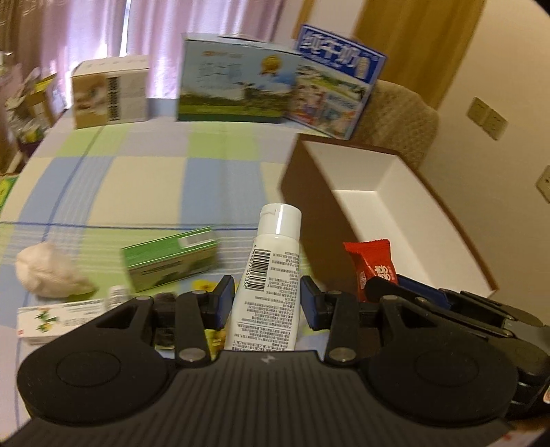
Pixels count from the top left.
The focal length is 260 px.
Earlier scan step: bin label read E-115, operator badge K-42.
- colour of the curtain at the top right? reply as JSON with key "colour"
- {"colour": "yellow"}
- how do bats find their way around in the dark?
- Most bats use echolocation, making calls and listening for the echoes.
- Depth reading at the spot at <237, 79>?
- about 20 inches
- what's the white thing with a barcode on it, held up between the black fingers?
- It's a white bottle with a rounded white cap.
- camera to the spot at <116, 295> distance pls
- about 9 inches
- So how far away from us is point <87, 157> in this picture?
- about 16 inches
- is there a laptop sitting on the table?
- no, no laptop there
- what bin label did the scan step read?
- E-115
